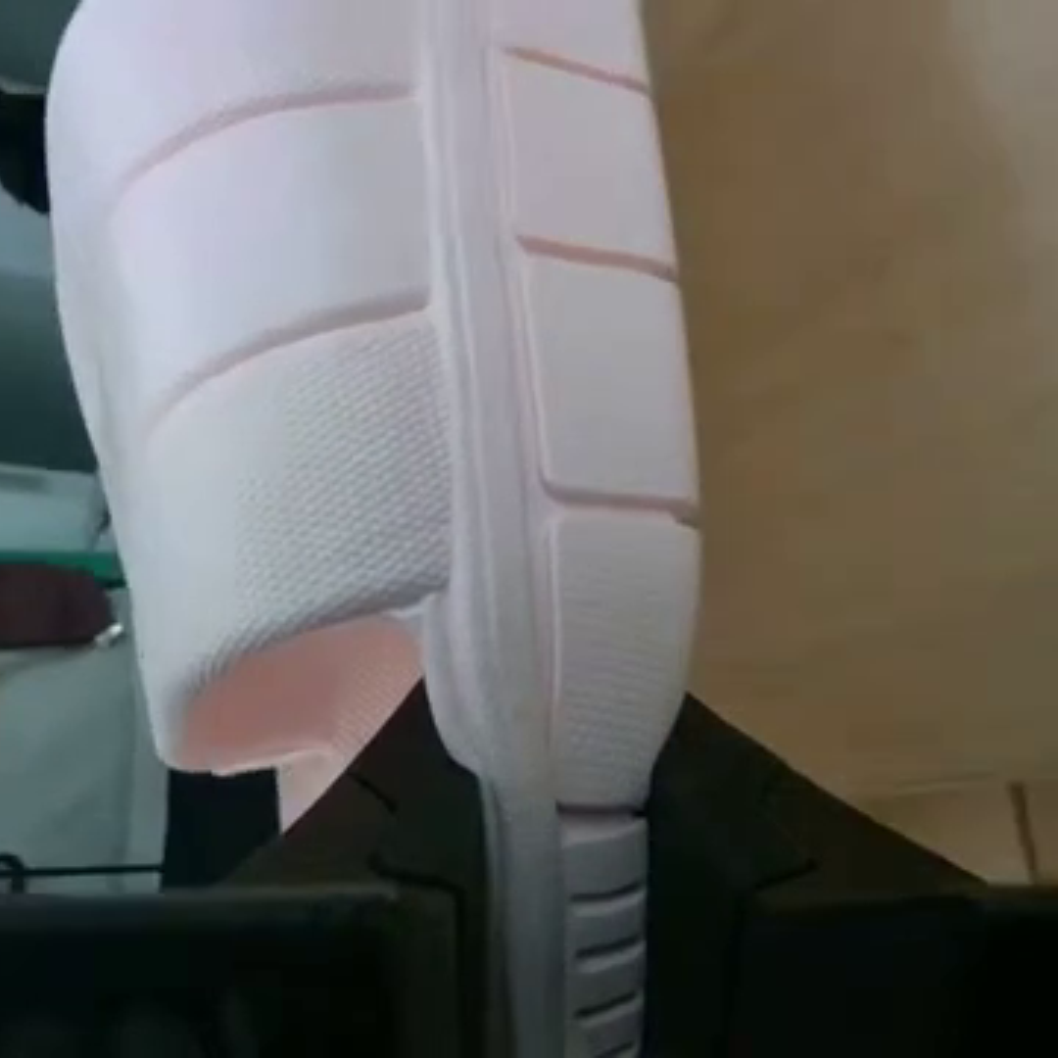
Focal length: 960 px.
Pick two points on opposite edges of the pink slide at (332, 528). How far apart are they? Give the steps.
Physical span ~ 5.8 cm
Edges: (121, 542), (696, 505)
Apparent span = sqrt((696 - 121)**2 + (542 - 505)**2) = 576 px
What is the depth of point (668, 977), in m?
0.07
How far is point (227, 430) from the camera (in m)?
0.09
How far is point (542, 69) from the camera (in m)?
0.09
